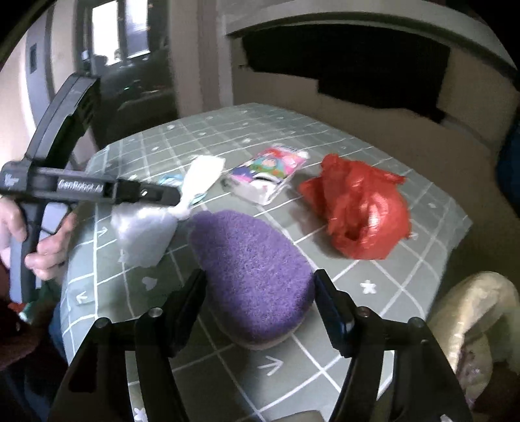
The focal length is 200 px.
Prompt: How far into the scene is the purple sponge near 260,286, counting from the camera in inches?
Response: 4.0

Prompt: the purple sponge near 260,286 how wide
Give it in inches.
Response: 2.3

